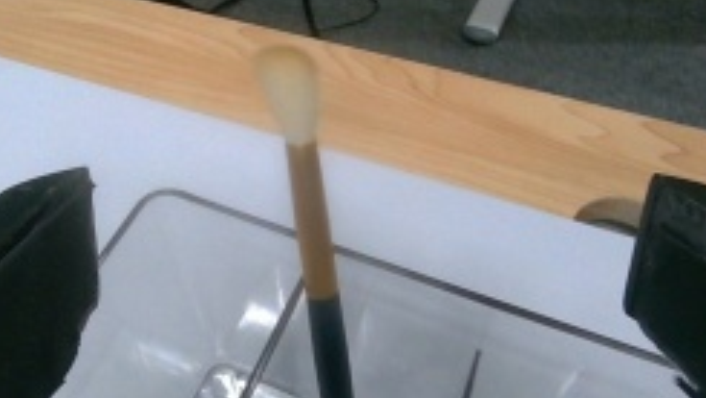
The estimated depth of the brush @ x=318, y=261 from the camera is 13.6 centimeters.
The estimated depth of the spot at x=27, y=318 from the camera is 6.2 centimeters.
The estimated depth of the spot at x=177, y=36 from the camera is 37.4 centimeters.
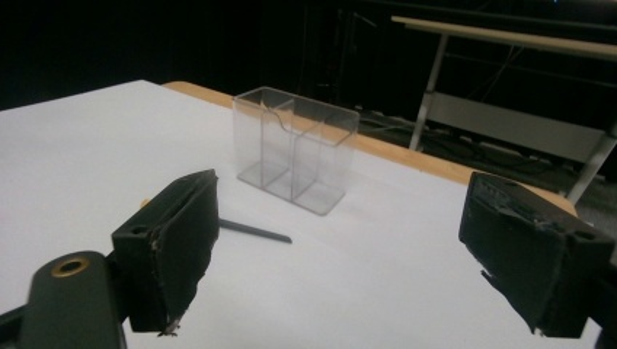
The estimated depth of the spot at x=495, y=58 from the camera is 158.4 centimeters.
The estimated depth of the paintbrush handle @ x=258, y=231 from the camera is 31.0 centimeters.
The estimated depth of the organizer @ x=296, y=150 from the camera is 31.6 centimeters.
